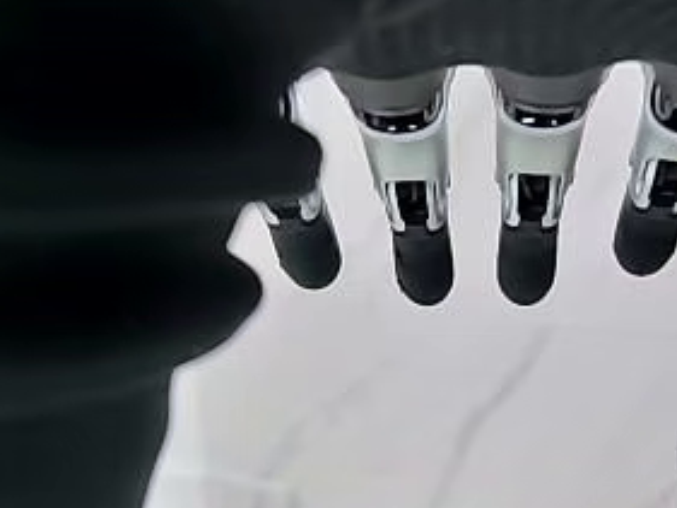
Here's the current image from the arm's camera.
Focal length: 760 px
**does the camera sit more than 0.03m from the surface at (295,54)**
yes

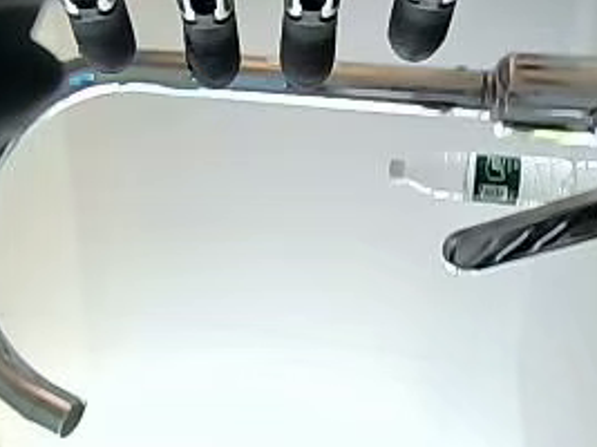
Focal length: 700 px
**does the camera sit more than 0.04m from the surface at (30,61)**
yes

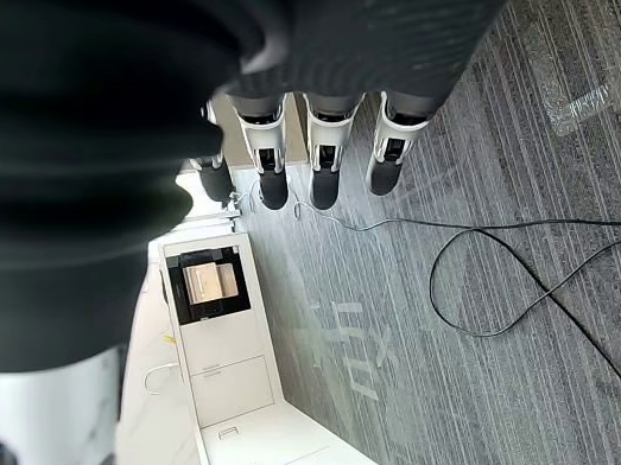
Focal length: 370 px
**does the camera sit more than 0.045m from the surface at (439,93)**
yes

